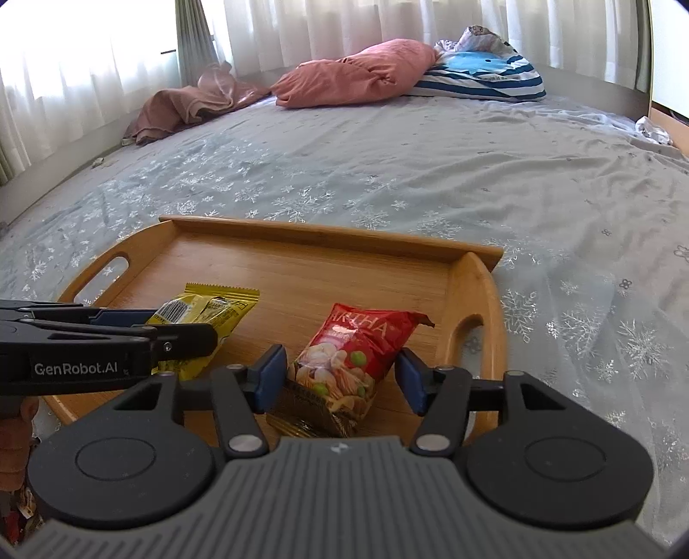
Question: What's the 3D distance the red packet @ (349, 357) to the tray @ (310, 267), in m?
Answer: The distance is about 0.147 m.

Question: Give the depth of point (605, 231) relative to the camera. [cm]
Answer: 26.6 cm from the camera.

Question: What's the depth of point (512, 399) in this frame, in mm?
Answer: Its depth is about 70 mm.

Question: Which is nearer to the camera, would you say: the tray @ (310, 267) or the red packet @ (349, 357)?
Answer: The closer one is the red packet.

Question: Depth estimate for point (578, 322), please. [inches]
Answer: About 7.2 in from the camera.

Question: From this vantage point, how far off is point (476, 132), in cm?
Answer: It's roughly 56.6 cm from the lens.

